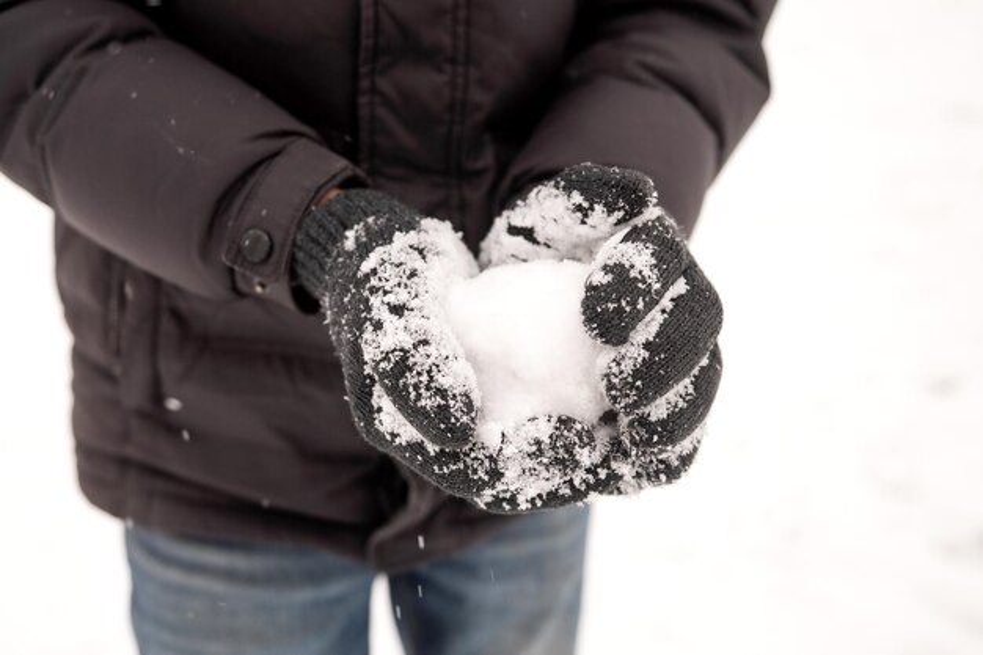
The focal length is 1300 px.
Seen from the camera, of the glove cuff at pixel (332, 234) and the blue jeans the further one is the blue jeans.
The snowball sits 72.7 cm from the camera.
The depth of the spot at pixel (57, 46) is 76.3 cm.
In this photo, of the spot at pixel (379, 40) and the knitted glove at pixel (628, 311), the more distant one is the spot at pixel (379, 40).
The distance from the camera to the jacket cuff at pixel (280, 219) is 74.3 cm.
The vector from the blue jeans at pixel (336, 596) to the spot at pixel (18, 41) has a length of 41.6 cm.
